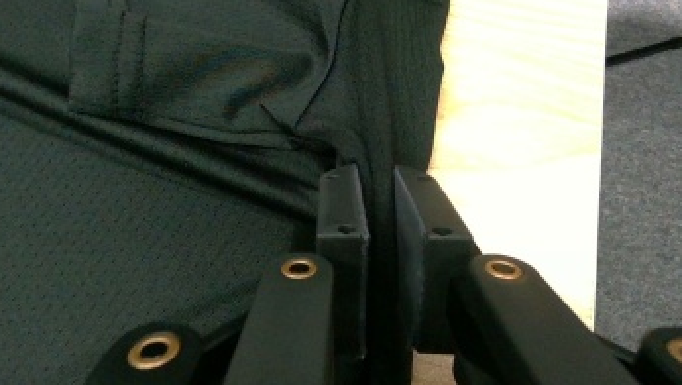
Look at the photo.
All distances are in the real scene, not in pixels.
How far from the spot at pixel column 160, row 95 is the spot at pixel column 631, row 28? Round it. ~1.24 meters
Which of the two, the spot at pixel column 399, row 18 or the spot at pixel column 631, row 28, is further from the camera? the spot at pixel column 631, row 28
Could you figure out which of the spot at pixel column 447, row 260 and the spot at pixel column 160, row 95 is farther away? the spot at pixel column 160, row 95
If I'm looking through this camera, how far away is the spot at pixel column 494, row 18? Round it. ~0.15 meters
